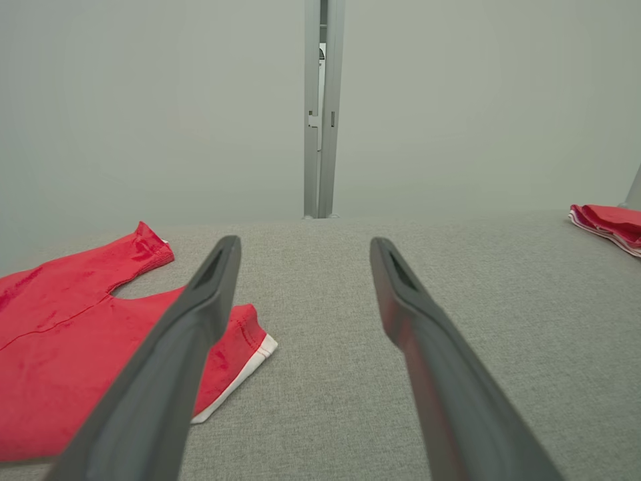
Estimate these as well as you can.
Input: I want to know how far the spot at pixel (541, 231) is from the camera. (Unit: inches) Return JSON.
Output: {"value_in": 20.4}
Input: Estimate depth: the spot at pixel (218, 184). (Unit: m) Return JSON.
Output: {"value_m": 0.787}
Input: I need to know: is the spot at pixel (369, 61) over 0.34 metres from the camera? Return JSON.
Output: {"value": true}
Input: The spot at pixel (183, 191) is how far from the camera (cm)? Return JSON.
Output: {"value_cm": 77.8}
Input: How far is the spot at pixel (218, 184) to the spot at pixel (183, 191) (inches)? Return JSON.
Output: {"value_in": 3.4}
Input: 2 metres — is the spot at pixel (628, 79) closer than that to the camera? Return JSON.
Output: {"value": true}
